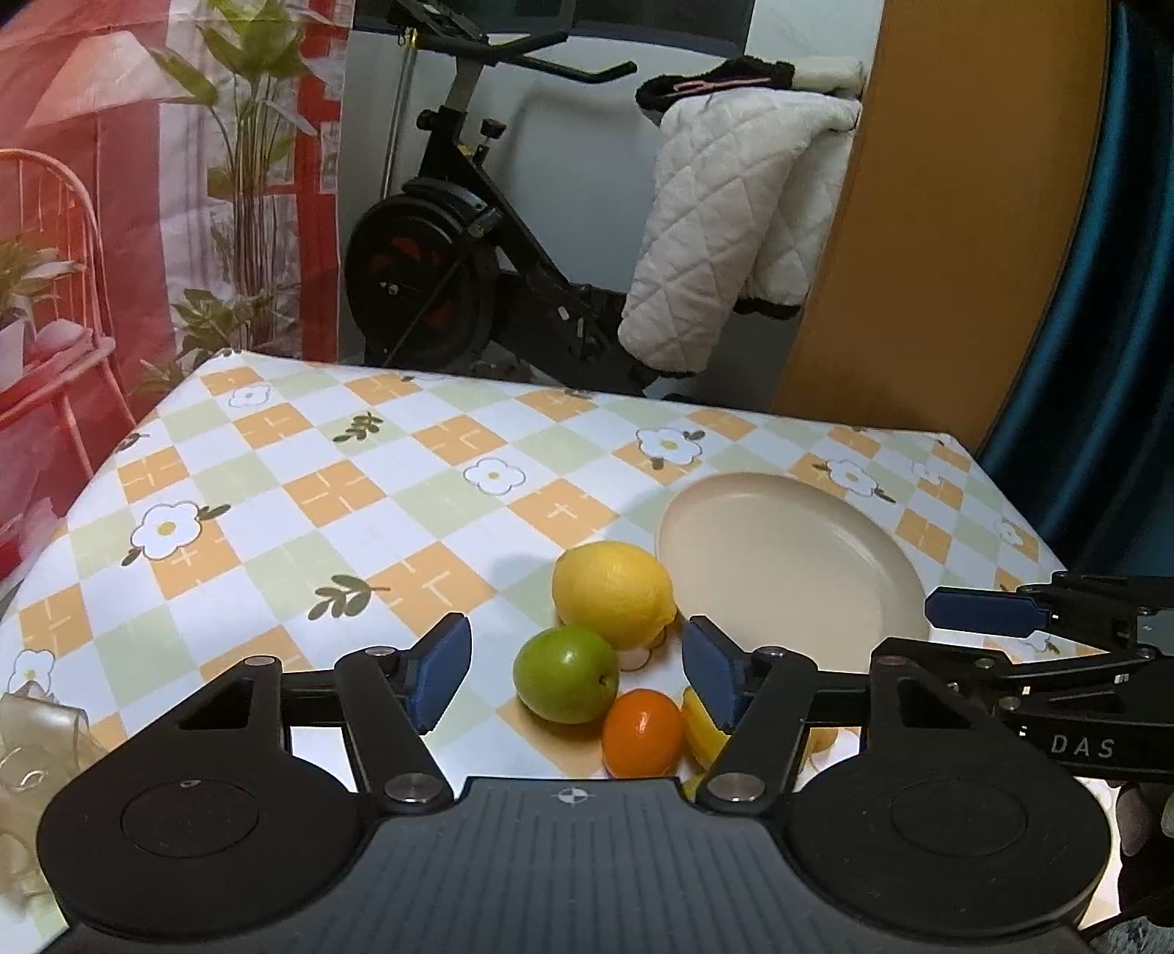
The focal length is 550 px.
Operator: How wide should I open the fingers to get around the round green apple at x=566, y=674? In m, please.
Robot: 0.047 metres.
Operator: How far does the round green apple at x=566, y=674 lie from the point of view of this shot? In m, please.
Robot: 0.227 metres.
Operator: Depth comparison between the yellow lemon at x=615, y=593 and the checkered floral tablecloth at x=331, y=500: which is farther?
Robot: The checkered floral tablecloth.
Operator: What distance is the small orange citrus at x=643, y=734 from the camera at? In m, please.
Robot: 0.215 metres.
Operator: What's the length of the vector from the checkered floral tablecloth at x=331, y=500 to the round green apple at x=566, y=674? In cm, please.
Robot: 20.8 centimetres.
